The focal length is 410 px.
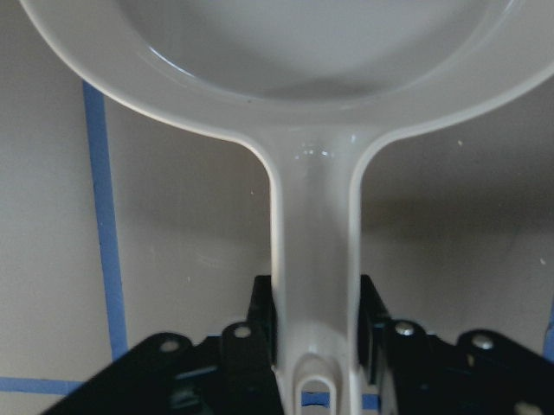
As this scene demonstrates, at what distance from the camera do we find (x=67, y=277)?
0.22m

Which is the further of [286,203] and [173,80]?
[173,80]

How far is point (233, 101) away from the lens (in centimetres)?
17.9

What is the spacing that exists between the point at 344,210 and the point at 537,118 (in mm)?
116

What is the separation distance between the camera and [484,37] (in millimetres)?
167

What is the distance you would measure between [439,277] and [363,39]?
0.12 meters

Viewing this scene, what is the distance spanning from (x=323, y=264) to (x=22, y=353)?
0.19 meters

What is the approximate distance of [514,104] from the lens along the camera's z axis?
189mm

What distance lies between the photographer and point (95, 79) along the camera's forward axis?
13.9 centimetres

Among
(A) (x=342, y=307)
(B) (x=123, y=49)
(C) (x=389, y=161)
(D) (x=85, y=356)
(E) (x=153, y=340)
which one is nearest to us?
(E) (x=153, y=340)

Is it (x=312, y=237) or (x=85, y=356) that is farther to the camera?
(x=85, y=356)

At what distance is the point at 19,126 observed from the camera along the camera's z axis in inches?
7.80

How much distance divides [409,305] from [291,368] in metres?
0.09

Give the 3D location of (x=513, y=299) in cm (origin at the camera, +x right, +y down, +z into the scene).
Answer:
(11.9, 4.9, 21.0)

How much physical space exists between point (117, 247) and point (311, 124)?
0.13 meters

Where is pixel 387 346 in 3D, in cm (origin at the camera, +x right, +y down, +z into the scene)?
(2.7, 3.6, 10.4)

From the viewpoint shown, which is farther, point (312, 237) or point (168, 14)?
point (168, 14)

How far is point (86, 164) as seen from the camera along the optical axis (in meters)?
0.20

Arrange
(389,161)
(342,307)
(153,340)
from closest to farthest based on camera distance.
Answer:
(153,340) → (342,307) → (389,161)

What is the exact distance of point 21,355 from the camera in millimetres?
227

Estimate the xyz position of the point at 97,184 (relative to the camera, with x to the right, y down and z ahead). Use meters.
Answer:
(-0.094, -0.011, 0.204)

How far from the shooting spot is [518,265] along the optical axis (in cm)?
20.6

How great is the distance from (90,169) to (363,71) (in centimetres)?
14.0
